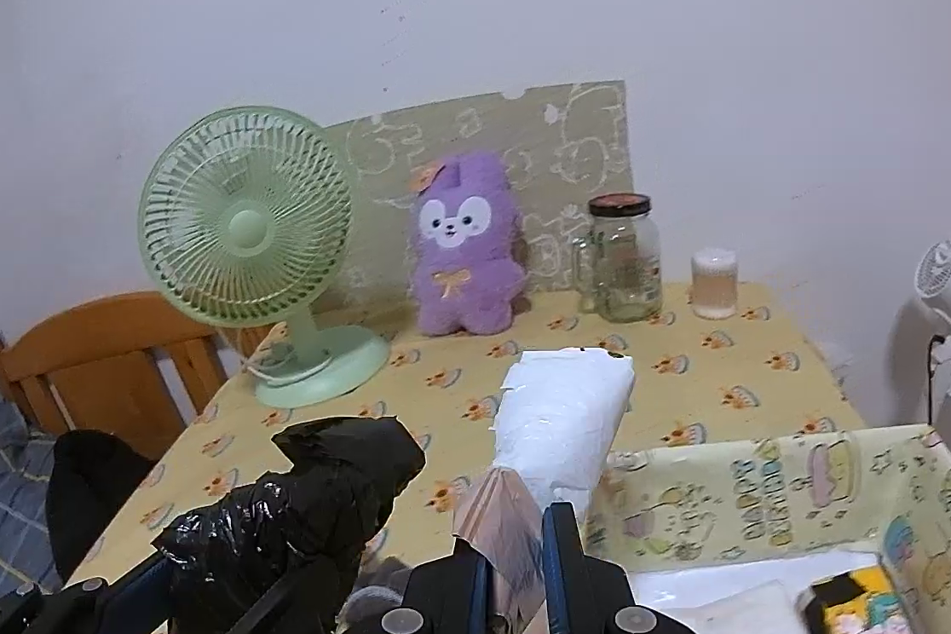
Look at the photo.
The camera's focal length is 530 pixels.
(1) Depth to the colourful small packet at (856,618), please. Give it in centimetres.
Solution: The colourful small packet at (856,618) is at a depth of 20.2 cm.
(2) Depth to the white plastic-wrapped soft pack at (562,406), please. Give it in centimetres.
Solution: The white plastic-wrapped soft pack at (562,406) is at a depth of 13.6 cm.
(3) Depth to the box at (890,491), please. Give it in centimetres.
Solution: The box at (890,491) is at a depth of 23.5 cm.
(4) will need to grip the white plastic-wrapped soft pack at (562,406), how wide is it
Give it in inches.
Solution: For the white plastic-wrapped soft pack at (562,406), the width is 1.2 in.
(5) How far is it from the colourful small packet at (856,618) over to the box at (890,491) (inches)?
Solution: distance from the colourful small packet at (856,618) to the box at (890,491) is roughly 3.0 in
